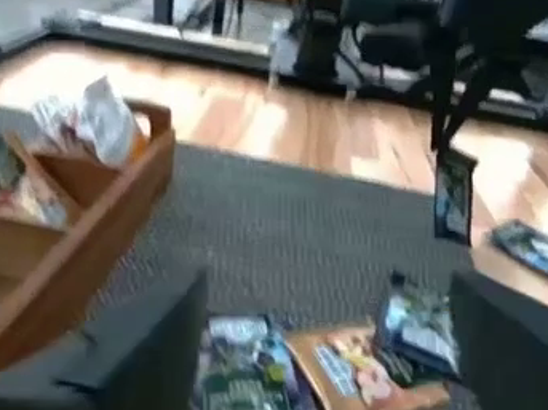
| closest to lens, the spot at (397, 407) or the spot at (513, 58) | the spot at (397, 407) |
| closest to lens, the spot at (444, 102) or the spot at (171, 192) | the spot at (444, 102) |
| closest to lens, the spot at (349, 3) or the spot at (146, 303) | the spot at (146, 303) |
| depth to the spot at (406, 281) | 36 centimetres |
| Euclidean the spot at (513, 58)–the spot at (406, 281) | 17 centimetres |
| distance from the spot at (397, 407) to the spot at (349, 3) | 26 centimetres |
